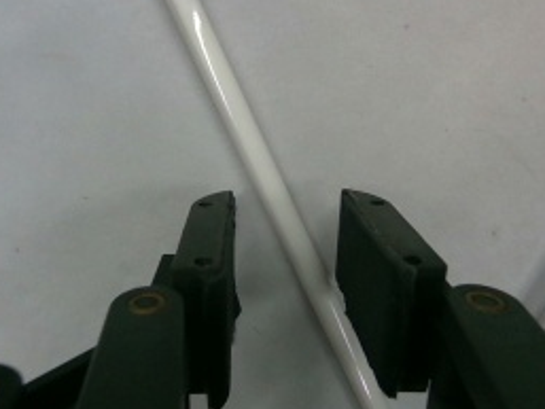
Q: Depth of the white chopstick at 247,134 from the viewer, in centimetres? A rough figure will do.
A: about 11 cm
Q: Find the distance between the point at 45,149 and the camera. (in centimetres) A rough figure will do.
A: about 11 cm
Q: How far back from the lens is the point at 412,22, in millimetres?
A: about 117 mm
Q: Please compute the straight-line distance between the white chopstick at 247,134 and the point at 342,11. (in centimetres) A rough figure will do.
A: about 4 cm
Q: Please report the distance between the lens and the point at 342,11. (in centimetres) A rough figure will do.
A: about 12 cm
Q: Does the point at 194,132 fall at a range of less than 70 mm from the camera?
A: no
